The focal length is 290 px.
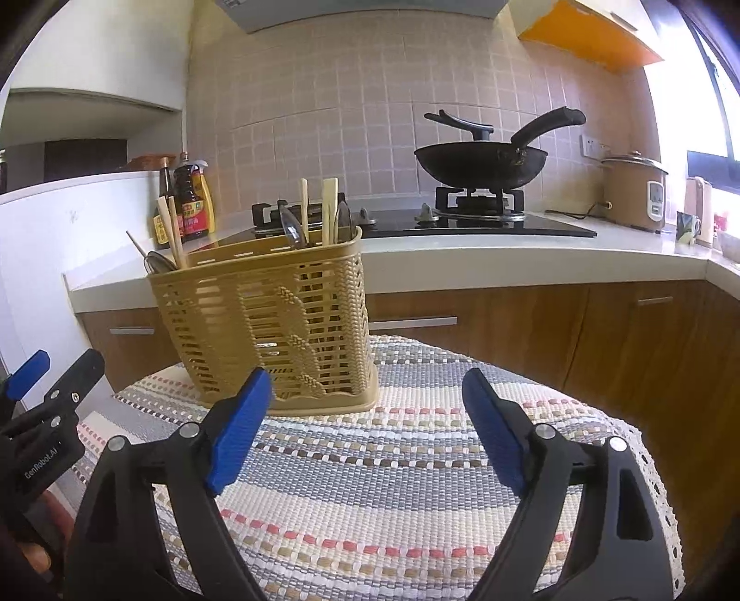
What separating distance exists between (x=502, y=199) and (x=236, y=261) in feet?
1.732

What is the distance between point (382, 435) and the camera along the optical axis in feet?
0.685

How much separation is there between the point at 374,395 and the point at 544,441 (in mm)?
193

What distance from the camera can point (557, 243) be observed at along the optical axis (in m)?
0.325

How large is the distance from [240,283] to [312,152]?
2.556 feet

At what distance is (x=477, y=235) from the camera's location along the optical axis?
38.1 centimetres

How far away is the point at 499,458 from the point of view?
0.070m

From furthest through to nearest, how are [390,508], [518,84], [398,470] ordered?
1. [518,84]
2. [398,470]
3. [390,508]

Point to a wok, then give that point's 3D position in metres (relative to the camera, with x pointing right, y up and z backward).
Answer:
[481, 162], at (0.214, 0.262, -0.463)

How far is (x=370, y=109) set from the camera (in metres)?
0.748

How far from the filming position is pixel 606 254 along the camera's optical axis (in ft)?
0.970

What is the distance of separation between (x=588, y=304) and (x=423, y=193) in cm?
63.1

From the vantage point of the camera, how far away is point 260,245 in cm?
24.9

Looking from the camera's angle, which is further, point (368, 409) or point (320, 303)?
point (368, 409)

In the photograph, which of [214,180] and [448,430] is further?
[214,180]

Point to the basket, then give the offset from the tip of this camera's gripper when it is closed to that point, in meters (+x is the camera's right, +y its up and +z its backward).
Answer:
(268, 324), offset (-0.074, 0.019, -0.071)

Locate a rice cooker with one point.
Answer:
[636,192]

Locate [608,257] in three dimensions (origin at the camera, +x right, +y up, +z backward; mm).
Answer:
(344, 62, -297)

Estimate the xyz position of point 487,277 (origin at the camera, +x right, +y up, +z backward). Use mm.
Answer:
(142, 28, -319)

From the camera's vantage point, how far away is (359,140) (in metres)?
0.790
